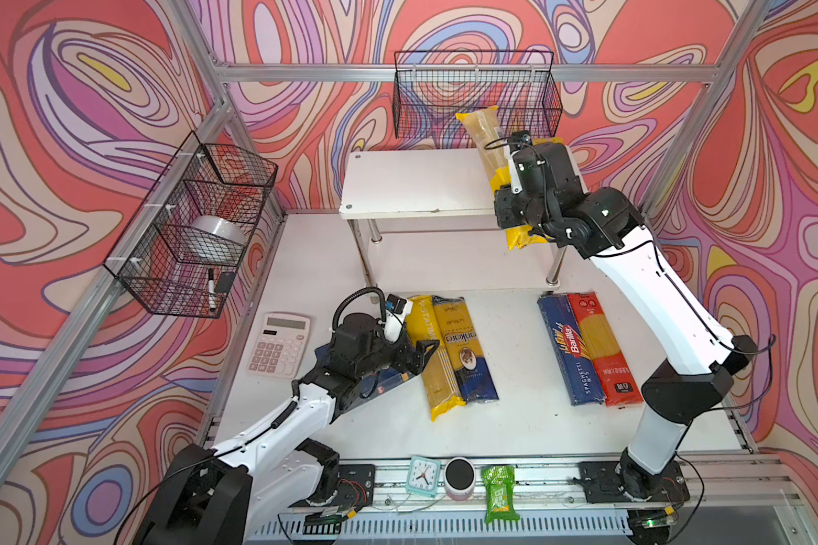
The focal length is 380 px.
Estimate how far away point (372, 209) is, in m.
0.752
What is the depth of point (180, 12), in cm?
79.1
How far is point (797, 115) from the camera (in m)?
0.729
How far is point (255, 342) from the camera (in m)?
0.928
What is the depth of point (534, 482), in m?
0.765
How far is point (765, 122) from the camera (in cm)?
81.2
